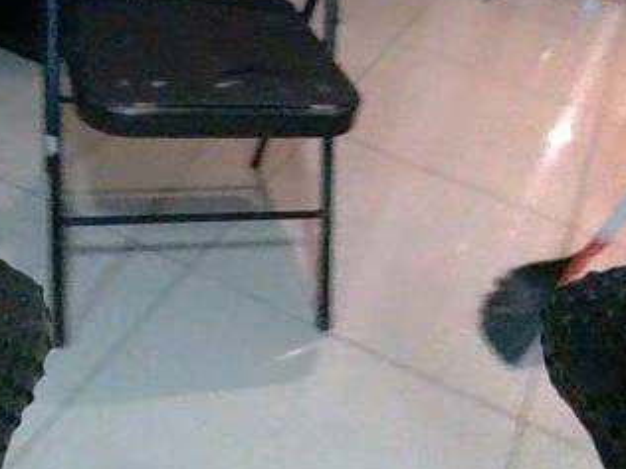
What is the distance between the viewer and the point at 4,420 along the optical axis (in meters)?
0.09

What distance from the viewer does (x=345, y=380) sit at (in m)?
1.09

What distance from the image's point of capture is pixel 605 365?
9.5 cm

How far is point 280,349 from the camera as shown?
1106 mm

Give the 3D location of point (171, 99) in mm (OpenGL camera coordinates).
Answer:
(-158, 149, -879)

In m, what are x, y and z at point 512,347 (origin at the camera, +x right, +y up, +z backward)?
(0.279, -0.160, -1.164)

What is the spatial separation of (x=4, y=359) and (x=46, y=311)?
0.072 ft

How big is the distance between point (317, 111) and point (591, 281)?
2.764 ft

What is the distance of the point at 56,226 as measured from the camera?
100.1cm

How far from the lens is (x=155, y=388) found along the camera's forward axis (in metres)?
1.02

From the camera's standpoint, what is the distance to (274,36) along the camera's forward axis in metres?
1.05

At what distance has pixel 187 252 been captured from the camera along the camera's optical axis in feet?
3.97

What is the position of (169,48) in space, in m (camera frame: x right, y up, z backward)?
(-0.177, 0.227, -0.967)

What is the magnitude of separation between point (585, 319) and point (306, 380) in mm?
992

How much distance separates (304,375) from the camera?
42.46 inches

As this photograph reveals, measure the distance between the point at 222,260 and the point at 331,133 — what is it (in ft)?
1.11
